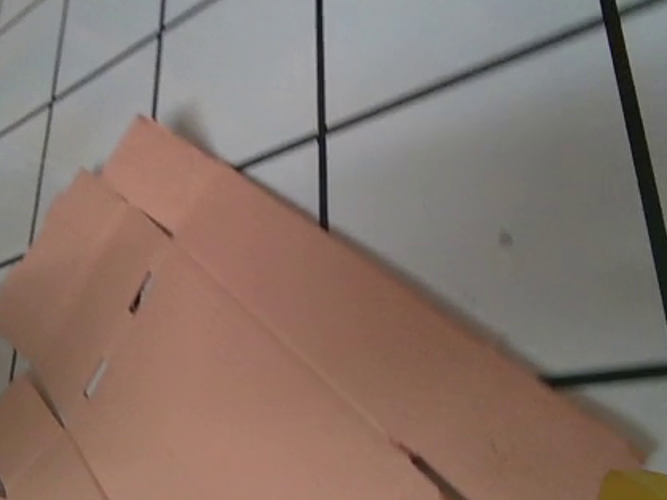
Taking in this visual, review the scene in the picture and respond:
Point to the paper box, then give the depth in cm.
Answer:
(281,417), 20.6 cm

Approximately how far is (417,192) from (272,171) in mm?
67

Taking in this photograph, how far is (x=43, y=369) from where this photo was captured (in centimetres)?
29.8

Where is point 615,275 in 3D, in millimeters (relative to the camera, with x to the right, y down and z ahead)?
(71, 7, 165)

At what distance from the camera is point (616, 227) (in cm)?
16.9

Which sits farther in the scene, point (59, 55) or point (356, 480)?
point (59, 55)

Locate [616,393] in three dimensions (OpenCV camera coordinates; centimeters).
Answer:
(6.8, 3.5, 15.7)

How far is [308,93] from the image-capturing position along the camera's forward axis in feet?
0.818

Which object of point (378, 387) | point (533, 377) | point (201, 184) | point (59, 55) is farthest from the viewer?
point (59, 55)

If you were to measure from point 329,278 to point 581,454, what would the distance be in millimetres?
93

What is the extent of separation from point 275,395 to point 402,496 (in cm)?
5.6

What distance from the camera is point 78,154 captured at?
340 millimetres

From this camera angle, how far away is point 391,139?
21.9cm

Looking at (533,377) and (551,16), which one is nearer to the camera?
(533,377)

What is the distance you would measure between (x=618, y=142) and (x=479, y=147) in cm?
3.9

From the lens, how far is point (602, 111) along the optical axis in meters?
0.180

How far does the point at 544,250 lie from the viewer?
0.177 meters

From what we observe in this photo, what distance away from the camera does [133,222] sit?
28.9 centimetres
